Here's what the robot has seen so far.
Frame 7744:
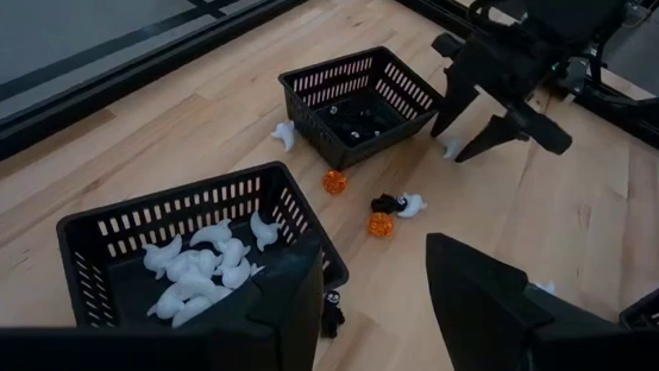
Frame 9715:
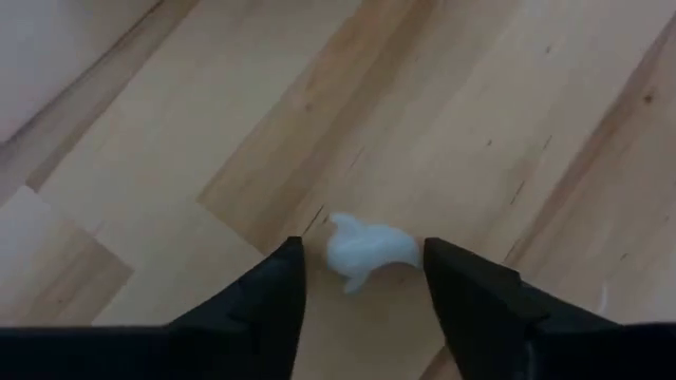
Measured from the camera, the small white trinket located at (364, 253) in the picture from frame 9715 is 10.5cm away.
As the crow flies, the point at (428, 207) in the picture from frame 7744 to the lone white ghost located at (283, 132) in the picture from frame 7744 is 16.8cm.
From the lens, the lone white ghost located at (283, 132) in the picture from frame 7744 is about 40.1cm away.
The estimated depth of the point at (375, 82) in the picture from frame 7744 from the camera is 47.5cm.
